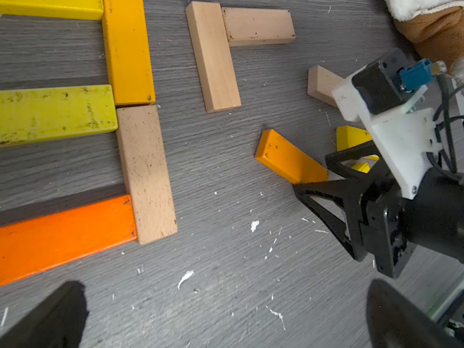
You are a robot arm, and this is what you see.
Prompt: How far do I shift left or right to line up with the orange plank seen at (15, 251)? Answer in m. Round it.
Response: It comes to 0.11 m to the left.

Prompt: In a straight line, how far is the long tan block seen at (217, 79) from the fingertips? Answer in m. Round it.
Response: It's 0.18 m.

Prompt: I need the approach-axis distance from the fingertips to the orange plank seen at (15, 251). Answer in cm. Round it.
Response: 5 cm in the pointing direction.

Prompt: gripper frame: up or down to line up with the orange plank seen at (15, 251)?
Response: Move down.

